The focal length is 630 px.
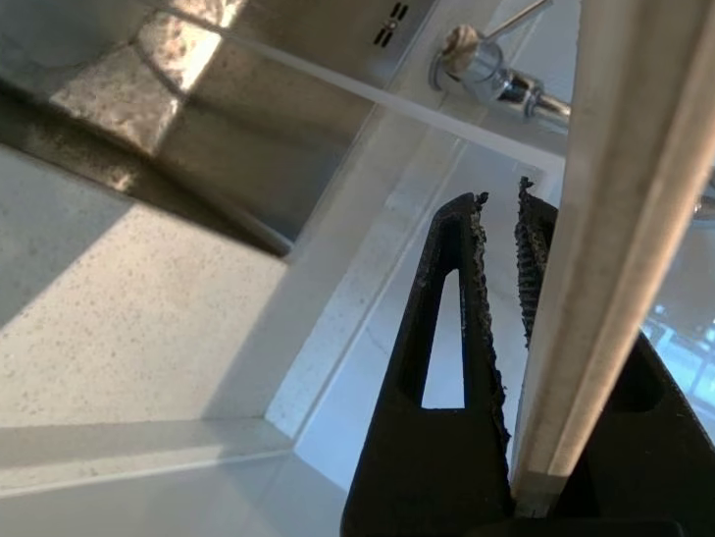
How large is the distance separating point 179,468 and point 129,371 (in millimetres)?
93

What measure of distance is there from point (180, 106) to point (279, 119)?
110 mm

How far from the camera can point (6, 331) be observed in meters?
0.384

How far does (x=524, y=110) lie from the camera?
573 millimetres

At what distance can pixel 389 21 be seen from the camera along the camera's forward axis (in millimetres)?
623

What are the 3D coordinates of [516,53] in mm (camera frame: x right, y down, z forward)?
(161, -219, 617)

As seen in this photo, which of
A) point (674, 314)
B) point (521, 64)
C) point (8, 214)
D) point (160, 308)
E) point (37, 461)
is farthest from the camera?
point (521, 64)

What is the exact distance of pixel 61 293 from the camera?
401mm

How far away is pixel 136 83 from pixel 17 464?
0.371m

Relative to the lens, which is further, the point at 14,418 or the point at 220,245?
the point at 220,245

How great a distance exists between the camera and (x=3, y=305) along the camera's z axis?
0.373 metres

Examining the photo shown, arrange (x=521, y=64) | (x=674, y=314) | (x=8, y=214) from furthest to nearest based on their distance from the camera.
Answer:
1. (x=521, y=64)
2. (x=674, y=314)
3. (x=8, y=214)

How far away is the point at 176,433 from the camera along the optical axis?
53.8 cm

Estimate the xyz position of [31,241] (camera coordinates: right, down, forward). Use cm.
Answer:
(-17.5, -1.6, 36.8)

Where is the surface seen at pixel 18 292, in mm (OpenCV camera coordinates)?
(-186, 12, 377)

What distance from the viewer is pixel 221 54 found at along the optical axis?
2.232 ft

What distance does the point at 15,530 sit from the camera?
14.58 inches

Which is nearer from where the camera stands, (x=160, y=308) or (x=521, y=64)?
(x=160, y=308)

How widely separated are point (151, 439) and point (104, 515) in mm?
91

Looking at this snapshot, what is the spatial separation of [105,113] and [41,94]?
6.5cm

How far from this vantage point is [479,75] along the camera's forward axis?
55.9 centimetres

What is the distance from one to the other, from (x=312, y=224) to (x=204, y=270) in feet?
0.490
